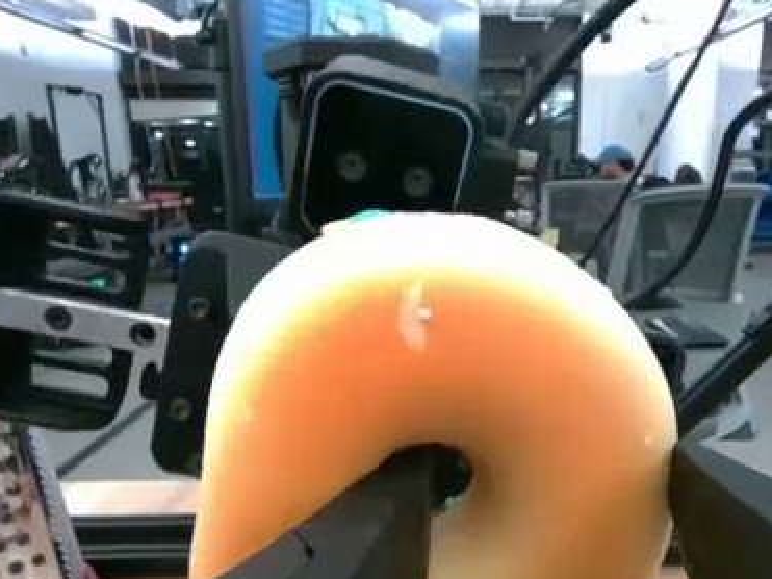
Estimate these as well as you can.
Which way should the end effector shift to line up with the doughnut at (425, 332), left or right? left
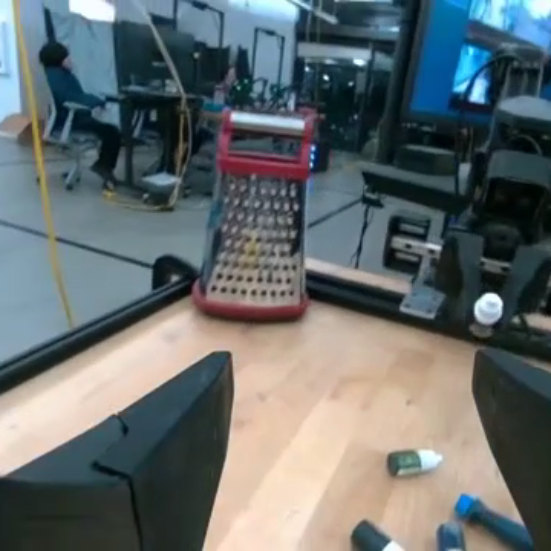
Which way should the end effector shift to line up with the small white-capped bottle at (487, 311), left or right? right
